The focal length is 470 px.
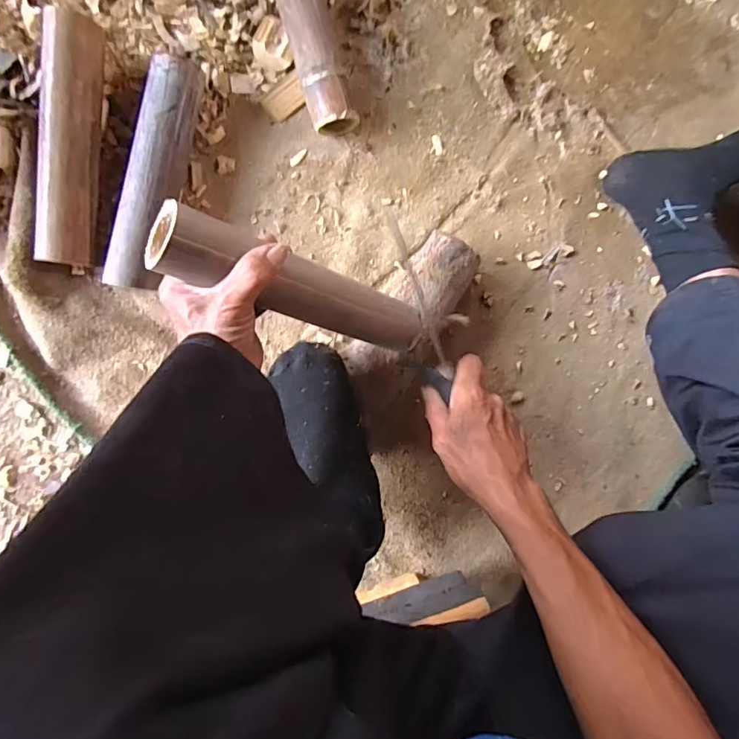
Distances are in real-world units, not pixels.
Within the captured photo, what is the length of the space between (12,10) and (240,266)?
46.6cm

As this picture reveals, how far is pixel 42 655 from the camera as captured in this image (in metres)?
0.125

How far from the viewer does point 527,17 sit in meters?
0.575

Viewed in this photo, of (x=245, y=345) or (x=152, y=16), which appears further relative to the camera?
(x=152, y=16)

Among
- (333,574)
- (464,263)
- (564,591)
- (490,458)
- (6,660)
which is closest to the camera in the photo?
(6,660)

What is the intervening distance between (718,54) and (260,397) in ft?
2.525

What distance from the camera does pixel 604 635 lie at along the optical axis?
1.147 feet

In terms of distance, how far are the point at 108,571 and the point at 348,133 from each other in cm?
55.5

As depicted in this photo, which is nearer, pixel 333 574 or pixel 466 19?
pixel 333 574

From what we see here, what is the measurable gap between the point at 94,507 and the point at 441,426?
325mm

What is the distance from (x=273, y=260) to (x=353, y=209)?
0.803 ft

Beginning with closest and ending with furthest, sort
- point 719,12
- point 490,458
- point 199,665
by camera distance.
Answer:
point 199,665
point 490,458
point 719,12

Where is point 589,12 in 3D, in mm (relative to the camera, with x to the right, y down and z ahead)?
(300, -487, 581)

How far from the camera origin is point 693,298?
18.97 inches

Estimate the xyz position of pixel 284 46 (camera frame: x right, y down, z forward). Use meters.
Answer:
(-0.106, -0.404, 0.554)

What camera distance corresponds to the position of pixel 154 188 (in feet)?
1.707

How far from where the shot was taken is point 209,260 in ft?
1.190

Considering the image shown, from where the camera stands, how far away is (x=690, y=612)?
0.392 metres

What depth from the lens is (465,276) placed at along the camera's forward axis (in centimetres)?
53.9

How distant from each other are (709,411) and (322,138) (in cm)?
53.9

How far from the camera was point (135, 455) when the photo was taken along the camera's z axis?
21.2 centimetres

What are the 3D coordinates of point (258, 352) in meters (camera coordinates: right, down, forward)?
(-0.099, -0.017, 0.426)

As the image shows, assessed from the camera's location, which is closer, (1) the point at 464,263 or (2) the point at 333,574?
(2) the point at 333,574
